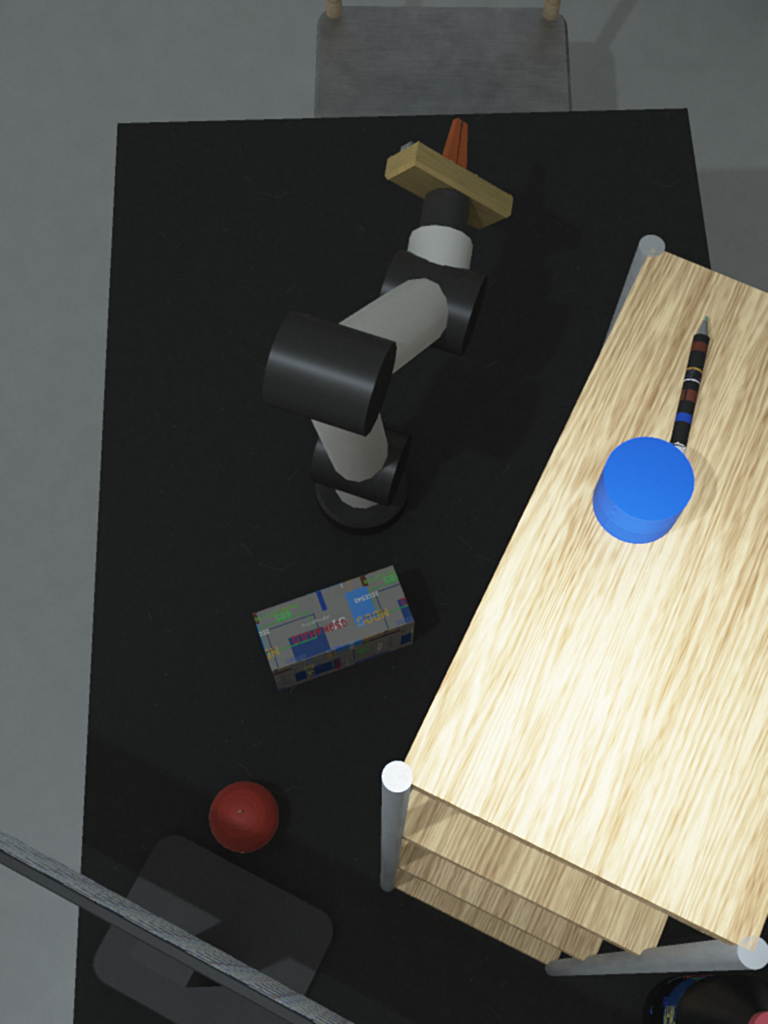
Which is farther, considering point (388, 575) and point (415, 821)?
point (388, 575)

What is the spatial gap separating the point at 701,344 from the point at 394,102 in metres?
1.534

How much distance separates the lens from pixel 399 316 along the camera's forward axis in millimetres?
1145

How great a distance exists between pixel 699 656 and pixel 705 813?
82mm

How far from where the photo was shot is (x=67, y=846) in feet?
6.997

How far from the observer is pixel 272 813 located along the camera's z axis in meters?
1.326

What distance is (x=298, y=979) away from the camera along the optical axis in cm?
130.8

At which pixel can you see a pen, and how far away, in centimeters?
[690, 387], 71.1 centimeters

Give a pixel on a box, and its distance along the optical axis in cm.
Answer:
[335, 627], 135.2 cm

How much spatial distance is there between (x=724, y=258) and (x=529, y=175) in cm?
100.9

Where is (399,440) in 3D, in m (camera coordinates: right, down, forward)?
(0.017, -0.079, 1.379)

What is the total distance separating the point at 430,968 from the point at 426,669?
0.324 meters

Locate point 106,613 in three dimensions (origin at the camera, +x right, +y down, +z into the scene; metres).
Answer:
(-0.325, 0.119, 1.458)

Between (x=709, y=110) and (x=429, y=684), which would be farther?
(x=709, y=110)

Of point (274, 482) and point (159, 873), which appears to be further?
point (274, 482)

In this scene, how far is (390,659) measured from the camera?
1.440m

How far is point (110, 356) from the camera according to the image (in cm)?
157.7

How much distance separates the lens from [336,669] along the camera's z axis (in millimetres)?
1429

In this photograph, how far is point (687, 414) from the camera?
0.705 metres
